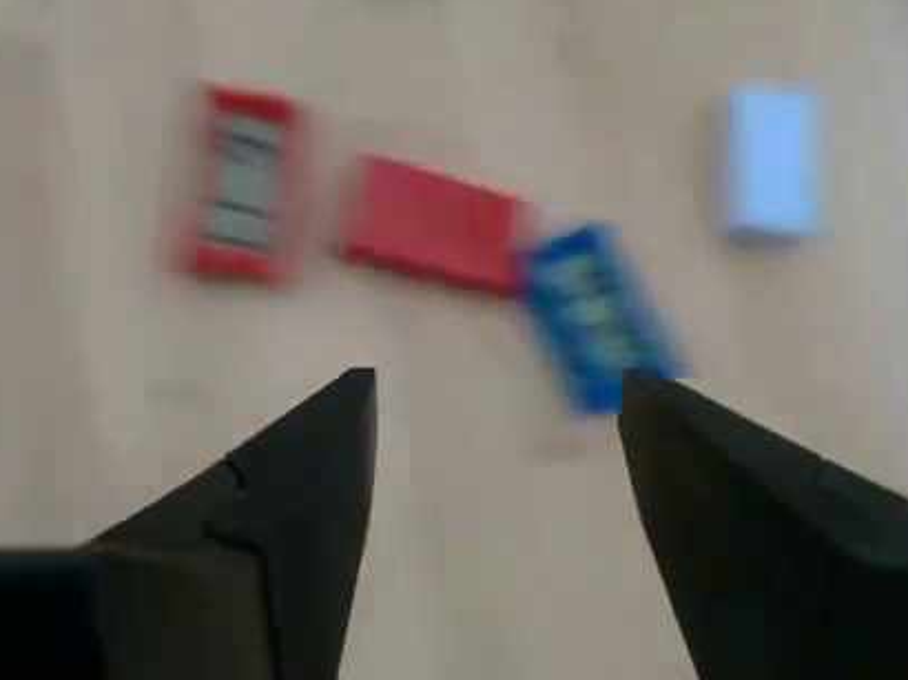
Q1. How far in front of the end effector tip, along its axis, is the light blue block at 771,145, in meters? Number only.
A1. 0.188

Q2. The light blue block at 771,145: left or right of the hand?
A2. right

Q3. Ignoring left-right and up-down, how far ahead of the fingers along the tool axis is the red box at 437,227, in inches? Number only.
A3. 5.3

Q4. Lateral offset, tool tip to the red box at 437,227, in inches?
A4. left by 0.5

